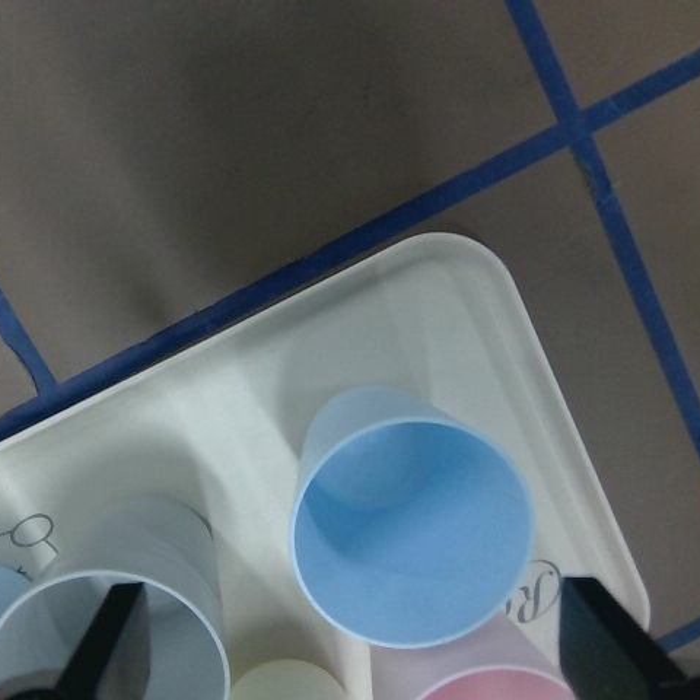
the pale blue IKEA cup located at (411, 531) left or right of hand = right
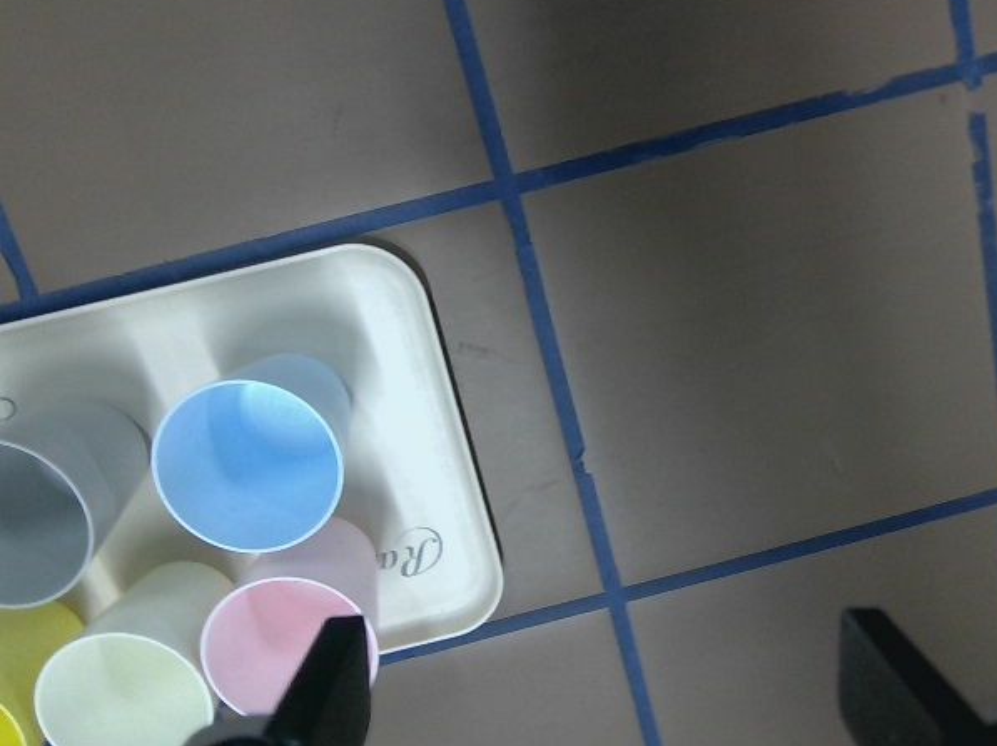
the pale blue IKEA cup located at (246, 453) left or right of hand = left
